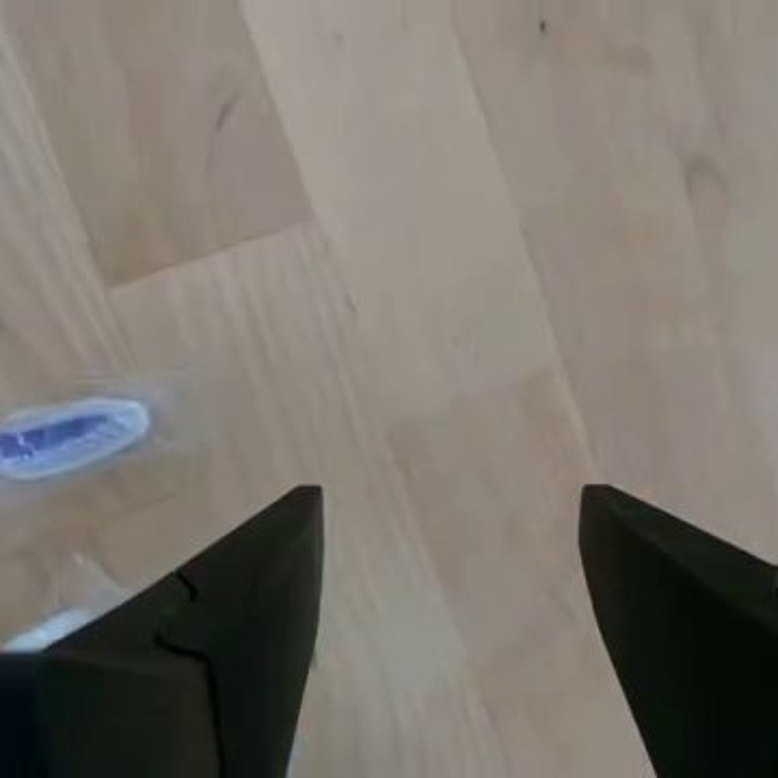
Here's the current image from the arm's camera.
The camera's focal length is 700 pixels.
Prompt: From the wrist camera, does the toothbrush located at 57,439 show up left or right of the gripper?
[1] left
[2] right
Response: [1]

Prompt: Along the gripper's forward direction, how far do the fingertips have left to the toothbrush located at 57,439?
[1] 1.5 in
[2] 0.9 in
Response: [1]

